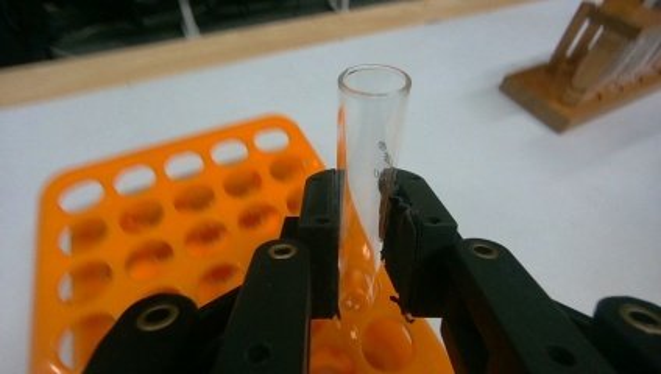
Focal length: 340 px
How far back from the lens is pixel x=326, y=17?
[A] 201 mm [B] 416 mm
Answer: [B]
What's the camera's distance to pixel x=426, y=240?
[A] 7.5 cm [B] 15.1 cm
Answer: [A]
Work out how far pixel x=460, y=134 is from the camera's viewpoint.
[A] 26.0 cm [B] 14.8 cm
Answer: [A]
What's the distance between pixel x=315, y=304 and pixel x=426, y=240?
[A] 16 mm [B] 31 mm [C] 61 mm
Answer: [B]
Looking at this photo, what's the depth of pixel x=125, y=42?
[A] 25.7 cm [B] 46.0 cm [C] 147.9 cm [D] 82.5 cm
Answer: [C]
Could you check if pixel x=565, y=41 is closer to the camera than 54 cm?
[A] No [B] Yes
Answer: [B]
